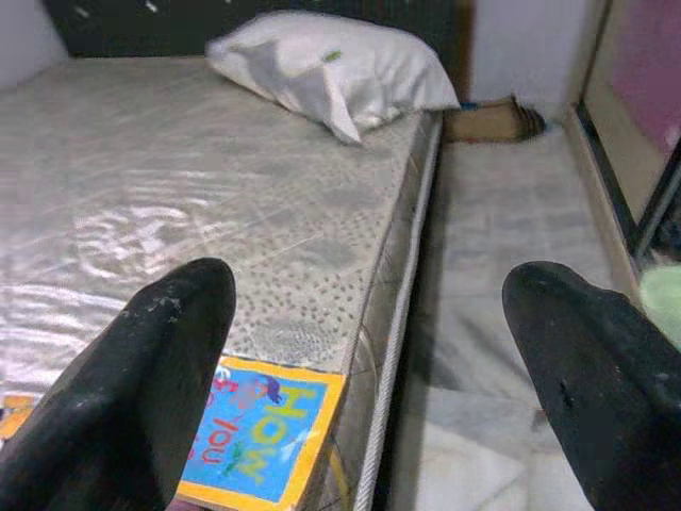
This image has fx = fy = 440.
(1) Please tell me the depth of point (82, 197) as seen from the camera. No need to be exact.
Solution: 79 centimeters
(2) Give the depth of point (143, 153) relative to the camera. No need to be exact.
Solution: 91 centimeters
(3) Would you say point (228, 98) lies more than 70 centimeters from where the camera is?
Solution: yep
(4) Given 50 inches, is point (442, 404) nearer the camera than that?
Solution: yep
